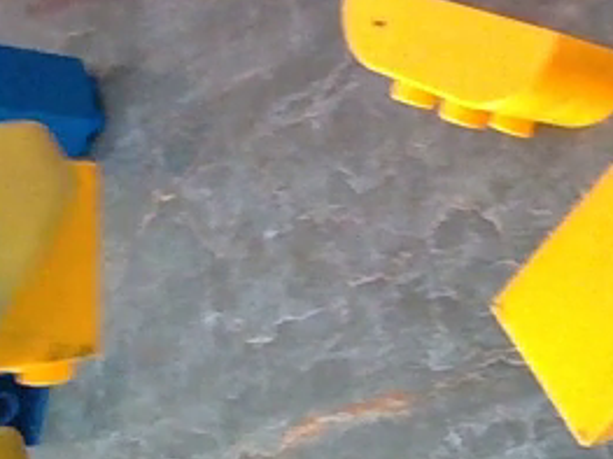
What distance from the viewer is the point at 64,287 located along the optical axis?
188 millimetres

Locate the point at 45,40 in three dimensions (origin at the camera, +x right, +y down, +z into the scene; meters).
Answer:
(-0.110, -0.082, 0.410)

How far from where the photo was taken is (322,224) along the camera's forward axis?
0.261 m

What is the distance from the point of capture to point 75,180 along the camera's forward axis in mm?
188

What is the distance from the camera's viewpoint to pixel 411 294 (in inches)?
9.13

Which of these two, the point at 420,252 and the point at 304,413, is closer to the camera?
the point at 420,252

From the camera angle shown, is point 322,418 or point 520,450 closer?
point 520,450

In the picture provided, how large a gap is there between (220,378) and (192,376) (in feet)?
0.050

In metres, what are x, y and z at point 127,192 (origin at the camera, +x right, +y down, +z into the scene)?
(-0.063, -0.014, 0.347)

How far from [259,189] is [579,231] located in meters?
0.143

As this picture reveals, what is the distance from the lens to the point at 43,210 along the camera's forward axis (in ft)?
0.579

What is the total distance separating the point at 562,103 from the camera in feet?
0.571

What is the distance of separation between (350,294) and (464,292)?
0.041 metres

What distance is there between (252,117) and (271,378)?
0.259 ft

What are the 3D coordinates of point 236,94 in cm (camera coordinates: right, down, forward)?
(-2.2, -4.3, 29.7)

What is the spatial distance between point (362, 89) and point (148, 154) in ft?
0.369

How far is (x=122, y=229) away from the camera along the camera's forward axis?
0.349 metres

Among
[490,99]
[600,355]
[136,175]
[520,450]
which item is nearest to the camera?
[600,355]

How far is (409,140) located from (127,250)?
14.4 cm

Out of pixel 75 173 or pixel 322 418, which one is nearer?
pixel 75 173

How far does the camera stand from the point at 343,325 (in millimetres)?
252

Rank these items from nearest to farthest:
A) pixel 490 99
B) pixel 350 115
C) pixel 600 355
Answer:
1. pixel 600 355
2. pixel 490 99
3. pixel 350 115

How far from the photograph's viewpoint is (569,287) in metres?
0.157
